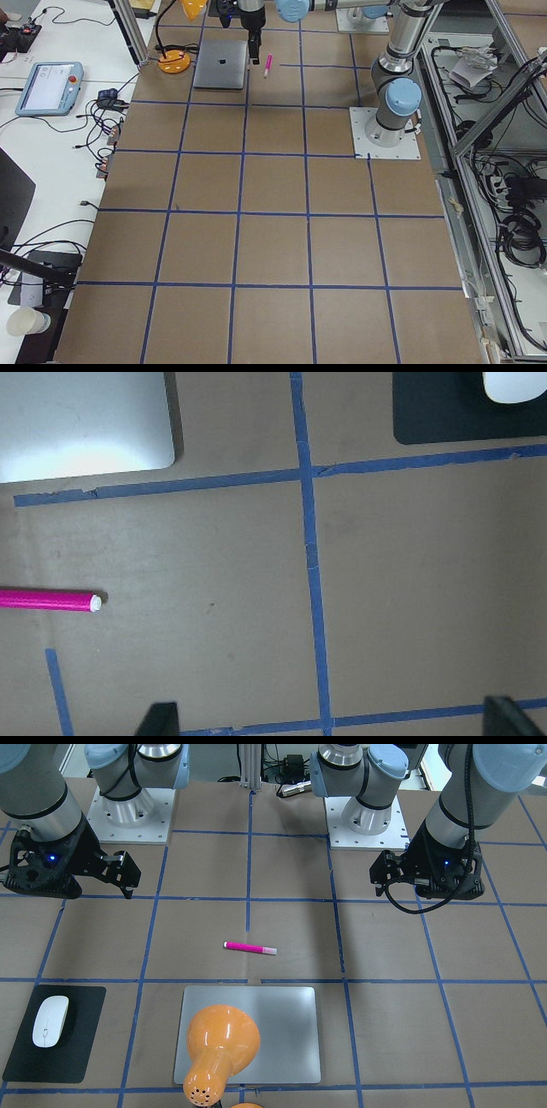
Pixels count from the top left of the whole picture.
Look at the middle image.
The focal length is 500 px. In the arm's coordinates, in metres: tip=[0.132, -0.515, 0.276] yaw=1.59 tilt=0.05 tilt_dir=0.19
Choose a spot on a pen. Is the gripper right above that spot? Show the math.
Pen: at (25, 597)
Going straight down, the gripper lands at: (302, 545)
Error right in the picture: about -0.243 m
Error up in the picture: about -0.038 m
Picture right, in the arm's axes = (cos(yaw), sin(yaw)) = (cos(1.59), sin(1.59)) = (-0.019, 1.000)
Picture up, in the arm's axes = (-sin(yaw), cos(yaw)) = (-1.000, -0.019)
Move = error right * picture right + error up * picture up = -0.243 * (-0.019, 1.000) + (-0.038) * (-1.000, -0.019) = (0.043, -0.242) m
Target = tip + move = (0.132, -0.515) + (0.043, -0.242) = (0.175, -0.757) m
Distance to move = sqrt(0.043^2 + (-0.242)^2) = 0.246 m
Lined up (within 0.02 m)? 0.246 >= 0.02, so no
